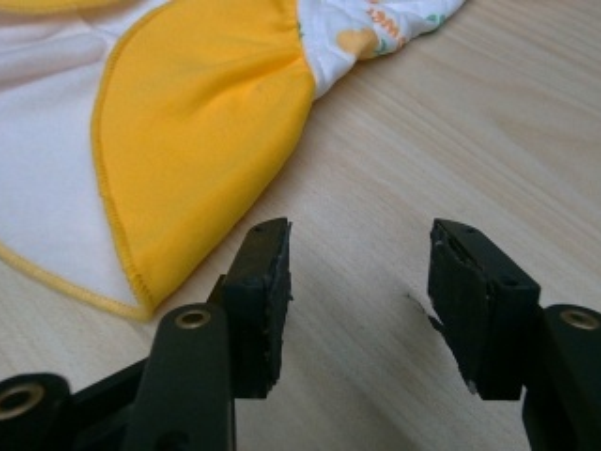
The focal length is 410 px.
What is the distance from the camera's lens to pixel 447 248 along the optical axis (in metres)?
0.09

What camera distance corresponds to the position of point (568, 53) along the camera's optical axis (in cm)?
16.7

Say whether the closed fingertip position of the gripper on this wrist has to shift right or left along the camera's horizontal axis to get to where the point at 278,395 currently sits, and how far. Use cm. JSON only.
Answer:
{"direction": "left", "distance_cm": 2.1}

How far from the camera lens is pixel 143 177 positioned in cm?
13.9

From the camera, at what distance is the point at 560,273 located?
120 millimetres

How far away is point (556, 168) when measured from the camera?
13.9cm

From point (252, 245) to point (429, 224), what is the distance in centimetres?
6.9

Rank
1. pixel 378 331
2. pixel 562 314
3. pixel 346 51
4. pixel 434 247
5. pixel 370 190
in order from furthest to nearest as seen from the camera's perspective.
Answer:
pixel 346 51 > pixel 370 190 > pixel 378 331 > pixel 434 247 > pixel 562 314

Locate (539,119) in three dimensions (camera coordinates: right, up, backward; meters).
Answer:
(0.091, 0.040, -0.150)

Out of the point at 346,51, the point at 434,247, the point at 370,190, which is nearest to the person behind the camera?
the point at 434,247

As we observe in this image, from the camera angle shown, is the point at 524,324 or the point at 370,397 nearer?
the point at 524,324

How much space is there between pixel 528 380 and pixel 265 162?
0.311 feet

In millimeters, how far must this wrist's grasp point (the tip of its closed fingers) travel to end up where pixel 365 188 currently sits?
32

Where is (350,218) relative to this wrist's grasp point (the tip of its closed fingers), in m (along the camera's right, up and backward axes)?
(0.001, 0.009, -0.020)

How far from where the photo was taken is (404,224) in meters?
0.13

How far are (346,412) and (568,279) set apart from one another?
0.08 m

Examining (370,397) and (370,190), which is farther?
(370,190)

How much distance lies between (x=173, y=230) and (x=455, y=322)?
85 mm

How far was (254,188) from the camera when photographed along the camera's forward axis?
0.433 ft

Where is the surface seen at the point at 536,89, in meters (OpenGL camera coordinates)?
(0.094, 0.055, -0.157)

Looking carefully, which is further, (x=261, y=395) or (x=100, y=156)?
(x=100, y=156)

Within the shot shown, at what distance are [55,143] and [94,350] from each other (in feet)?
0.26

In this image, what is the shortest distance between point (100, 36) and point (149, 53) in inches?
1.03

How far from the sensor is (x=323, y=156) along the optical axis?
14.4 centimetres

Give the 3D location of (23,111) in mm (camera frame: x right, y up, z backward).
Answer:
(-104, 43, -158)

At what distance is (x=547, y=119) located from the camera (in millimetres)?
149

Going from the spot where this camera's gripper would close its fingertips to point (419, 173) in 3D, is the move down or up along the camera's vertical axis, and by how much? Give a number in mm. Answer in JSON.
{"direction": "up", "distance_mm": 24}
